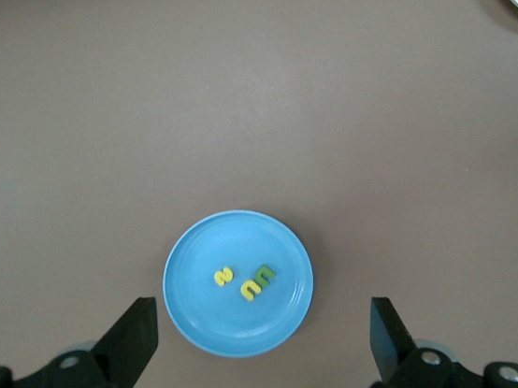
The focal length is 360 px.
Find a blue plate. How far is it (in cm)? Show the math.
Position in the image: (227, 324)
Opposite edges: (164, 283), (312, 283)
Apparent span = 312 − 164 = 148 px
Physical span ≈ 19.7 cm
Depth = focal length × physical span ÷ apparent span = 360 × 19.7 ÷ 148 = 47.9 cm
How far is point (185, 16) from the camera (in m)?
0.48
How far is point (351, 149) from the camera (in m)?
0.51
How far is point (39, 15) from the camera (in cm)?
47.0
